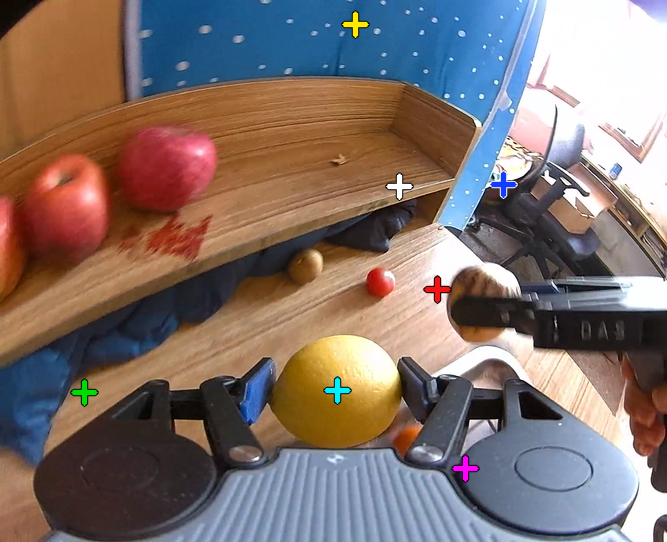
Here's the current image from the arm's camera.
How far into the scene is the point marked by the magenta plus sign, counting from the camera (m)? ~0.053 meters
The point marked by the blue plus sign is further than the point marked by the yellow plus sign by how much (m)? ~1.260 meters
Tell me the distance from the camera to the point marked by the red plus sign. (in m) ~0.289 meters
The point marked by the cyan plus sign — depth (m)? ~0.113 meters
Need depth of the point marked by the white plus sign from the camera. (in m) ~0.265 meters
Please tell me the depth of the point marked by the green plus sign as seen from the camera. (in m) ~0.159 meters
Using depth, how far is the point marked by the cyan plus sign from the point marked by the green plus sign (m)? ~0.193 meters
